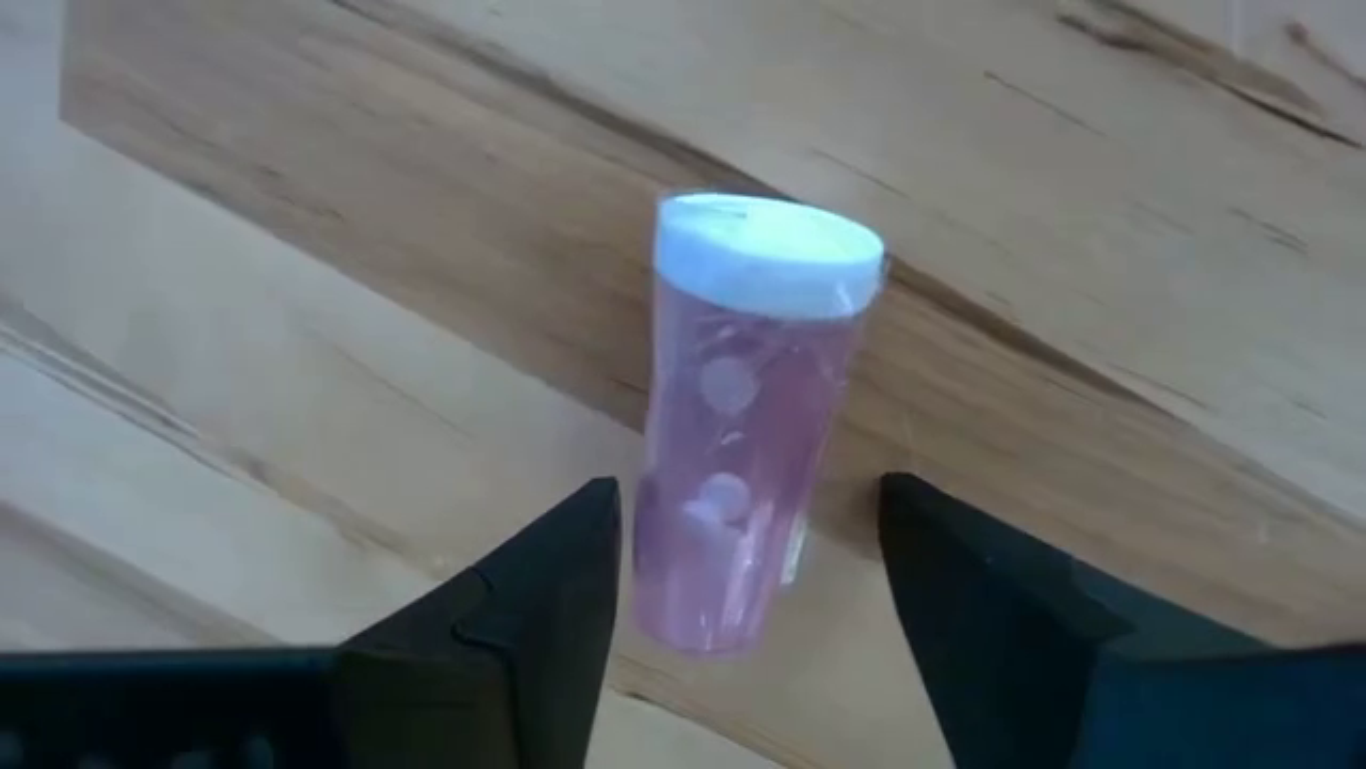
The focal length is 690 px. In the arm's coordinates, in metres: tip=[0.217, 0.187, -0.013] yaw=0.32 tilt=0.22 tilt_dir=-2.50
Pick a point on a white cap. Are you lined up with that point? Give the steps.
White cap: pixel (765, 244)
Where the gripper would land: (762, 503)
Offset right in the image ≈ 0.000 m
Offset up in the image ≈ 0.043 m
Image right, in the arm's axes = (cos(yaw), sin(yaw)) = (cos(0.32), sin(0.32)) = (0.949, 0.315)
Image up, in the arm's axes = (-sin(yaw), cos(yaw)) = (-0.315, 0.949)
Move = offset right × image right + offset up × image up = 0.000 × (0.949, 0.315) + 0.043 × (-0.315, 0.949) = (-0.014, 0.041) m
Target = tip + move = (0.217, 0.187) + (-0.014, 0.041) = (0.203, 0.228) m
Length of the move = √((-0.014)² + 0.041²) = 0.043 m
Lined up (within 0.02 m)? 0.043 ≥ 0.02, so no
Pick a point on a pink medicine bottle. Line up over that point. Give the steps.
Pink medicine bottle: pixel (741, 428)
Where the gripper would land: (762, 503)
Offset right in the image ≈ -0.002 m
Offset up in the image ≈ 0.020 m
Image right, in the arm's axes = (cos(yaw), sin(yaw)) = (cos(0.32), sin(0.32)) = (0.949, 0.315)
Image up, in the arm's axes = (-sin(yaw), cos(yaw)) = (-0.315, 0.949)
Move = offset right × image right + offset up × image up = -0.002 × (0.949, 0.315) + 0.020 × (-0.315, 0.949) = (-0.008, 0.018) m
Target = tip + move = (0.217, 0.187) + (-0.008, 0.018) = (0.209, 0.205) m
Length of the move = √((-0.008)² + 0.018²) = 0.01970 m
Already lined up (within 0.02 m)? 0.01970 < 0.02, so yes
